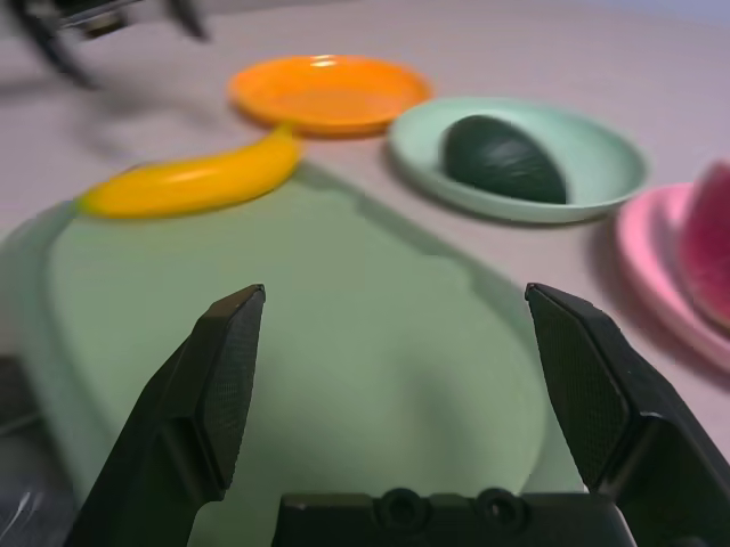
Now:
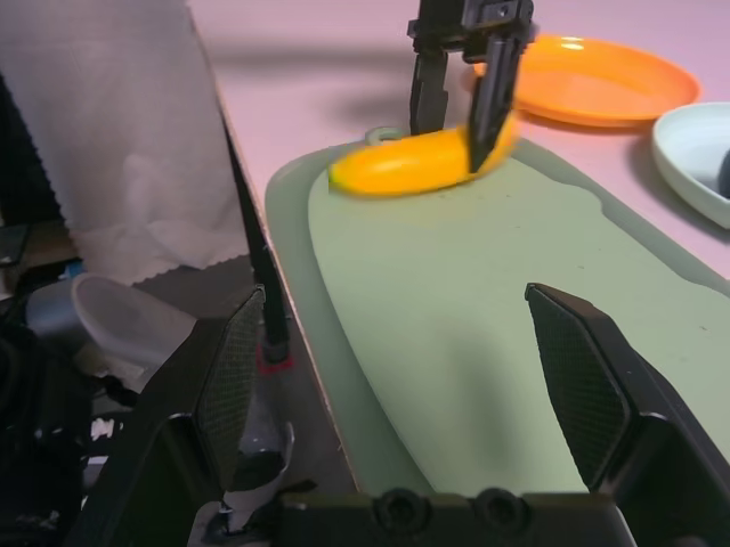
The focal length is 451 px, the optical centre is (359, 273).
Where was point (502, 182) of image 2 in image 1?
[268, 200]
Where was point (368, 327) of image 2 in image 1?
[122, 380]
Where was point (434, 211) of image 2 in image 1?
[198, 241]
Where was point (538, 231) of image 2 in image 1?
[303, 241]
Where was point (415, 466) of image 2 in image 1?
hidden
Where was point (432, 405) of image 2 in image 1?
hidden
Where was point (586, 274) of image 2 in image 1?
[348, 271]
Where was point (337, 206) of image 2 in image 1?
[87, 257]
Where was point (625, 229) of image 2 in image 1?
[381, 223]
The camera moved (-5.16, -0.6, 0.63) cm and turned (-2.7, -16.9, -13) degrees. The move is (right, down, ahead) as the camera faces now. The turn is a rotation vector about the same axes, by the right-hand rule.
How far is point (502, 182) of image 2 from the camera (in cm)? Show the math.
Same point in image 1: (268, 200)
Lens distortion: small
Without the rotation = (268, 200) rotated by (2.7, 16.9, 13) degrees = (422, 175)
Disparity in x = 422 - 502 = -80 px
Pixels from centre = 422 - 359 = 63 px
Depth = (focal length * move right - pixels from centre * move ahead) / disparity = (451 * (-5.16) - 63 * 0.63) / (-80) = (-2327.16 - 39.69) / (-80) = -2366.85 / (-80) = 29.6 cm
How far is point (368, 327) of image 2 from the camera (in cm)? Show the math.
Same point in image 1: (122, 380)
Lens distortion: small
Without the rotation = (122, 380) rotated by (2.7, 16.9, 13) degrees = (260, 312)
Disparity in x = 260 - 368 = -108 px
Pixels from centre = 260 - 359 = -99 px
Depth = (focal length * move right - pixels from centre * move ahead) / disparity = (451 * (-5.16) - (-99) * 0.63) / (-108) = (-2327.16 - (-62.37)) / (-108) = -2264.79 / (-108) = 21.0 cm
